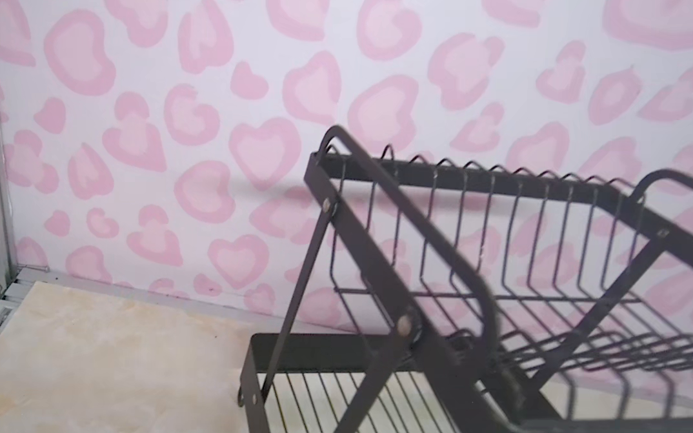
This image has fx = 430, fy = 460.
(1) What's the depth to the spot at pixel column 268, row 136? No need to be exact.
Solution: roughly 0.45 m
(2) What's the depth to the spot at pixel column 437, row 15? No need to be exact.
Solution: roughly 0.43 m
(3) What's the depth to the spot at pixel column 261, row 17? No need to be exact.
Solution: roughly 0.40 m
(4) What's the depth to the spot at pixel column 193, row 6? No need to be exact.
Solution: roughly 0.38 m
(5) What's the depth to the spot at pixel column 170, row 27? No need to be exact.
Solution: roughly 0.39 m
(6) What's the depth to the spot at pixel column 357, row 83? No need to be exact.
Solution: roughly 0.44 m
